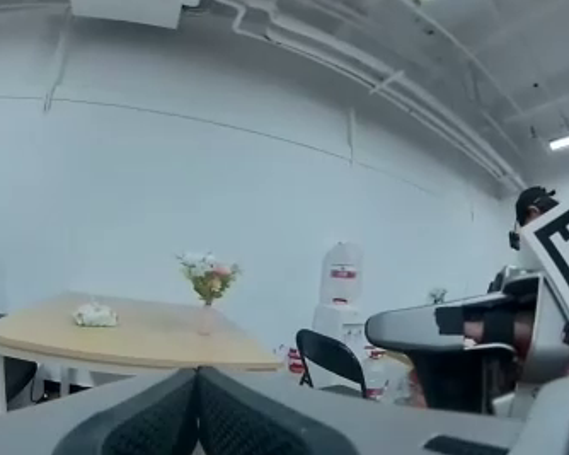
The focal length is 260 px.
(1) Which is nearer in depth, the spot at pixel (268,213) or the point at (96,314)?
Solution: the point at (96,314)
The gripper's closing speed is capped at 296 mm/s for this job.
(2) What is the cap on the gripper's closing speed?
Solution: 296 mm/s
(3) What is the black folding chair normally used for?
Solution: Sitting on
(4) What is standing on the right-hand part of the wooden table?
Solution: It is a vase holding a bunch of flowers.
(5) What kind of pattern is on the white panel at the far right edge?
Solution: Thick black angular lines
